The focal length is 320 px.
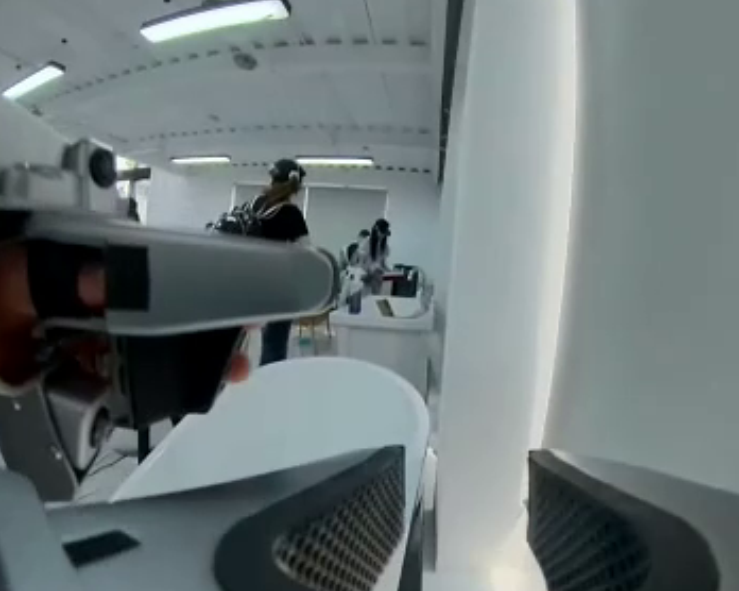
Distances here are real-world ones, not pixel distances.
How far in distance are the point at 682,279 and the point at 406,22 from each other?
2617 mm

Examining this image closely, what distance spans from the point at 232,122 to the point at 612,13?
475.3 cm

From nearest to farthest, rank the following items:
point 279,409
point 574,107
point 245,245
point 245,245 → point 574,107 → point 279,409

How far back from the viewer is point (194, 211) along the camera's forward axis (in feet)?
21.157

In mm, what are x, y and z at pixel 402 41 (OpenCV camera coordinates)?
(137, -1994, 2148)

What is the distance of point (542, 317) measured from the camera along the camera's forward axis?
0.458m

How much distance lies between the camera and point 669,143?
19.4 centimetres

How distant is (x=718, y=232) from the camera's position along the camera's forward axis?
5.84 inches

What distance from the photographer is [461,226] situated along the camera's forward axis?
464 mm

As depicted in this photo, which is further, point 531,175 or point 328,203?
point 328,203

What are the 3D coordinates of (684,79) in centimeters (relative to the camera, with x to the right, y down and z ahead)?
(26.4, -19.9, 15.8)

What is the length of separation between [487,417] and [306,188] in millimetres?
6336

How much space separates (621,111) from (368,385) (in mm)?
1012

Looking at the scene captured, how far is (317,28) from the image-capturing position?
6.966ft

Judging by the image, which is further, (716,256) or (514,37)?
(514,37)

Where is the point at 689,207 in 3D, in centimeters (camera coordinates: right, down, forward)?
(26.8, -7.8, 18.0)

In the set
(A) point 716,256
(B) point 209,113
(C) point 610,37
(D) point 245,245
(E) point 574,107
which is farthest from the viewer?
(B) point 209,113

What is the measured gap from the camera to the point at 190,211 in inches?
254.61

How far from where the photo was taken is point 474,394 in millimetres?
479

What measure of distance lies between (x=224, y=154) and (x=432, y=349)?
15.624 feet

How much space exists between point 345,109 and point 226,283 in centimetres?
400.5

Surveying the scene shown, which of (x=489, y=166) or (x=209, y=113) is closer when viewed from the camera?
(x=489, y=166)

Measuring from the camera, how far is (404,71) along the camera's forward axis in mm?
2321
